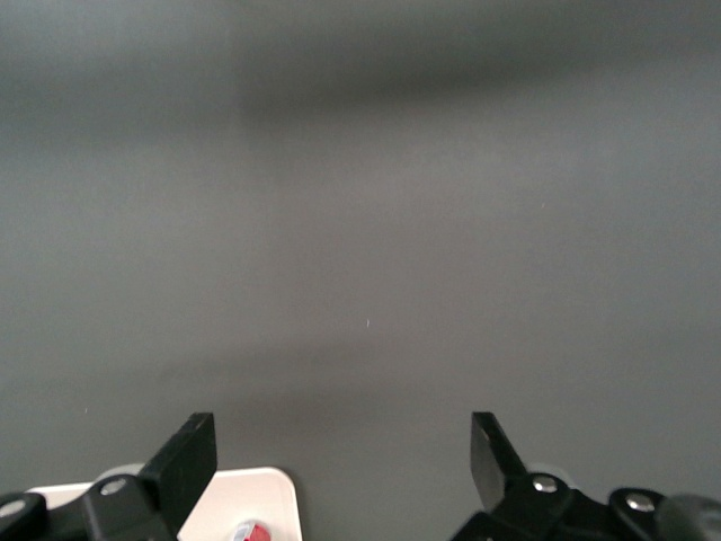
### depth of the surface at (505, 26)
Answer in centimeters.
Roughly 51.1 cm from the viewpoint.

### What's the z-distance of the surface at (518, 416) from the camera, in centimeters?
Around 55.4 cm.

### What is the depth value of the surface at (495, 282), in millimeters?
Close to 539 mm.

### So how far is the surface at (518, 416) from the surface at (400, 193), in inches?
Close to 12.6 in.

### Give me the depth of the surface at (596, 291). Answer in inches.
I'd estimate 21.2 in.

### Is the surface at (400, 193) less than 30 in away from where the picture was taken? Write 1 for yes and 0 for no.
1

